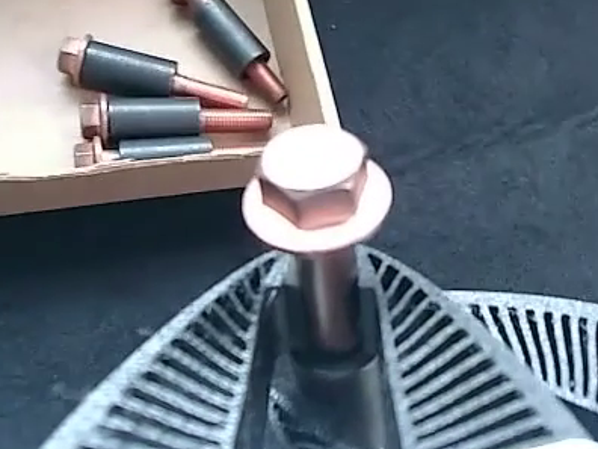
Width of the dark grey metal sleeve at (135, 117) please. 1.4 cm
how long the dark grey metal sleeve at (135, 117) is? 3.1 cm
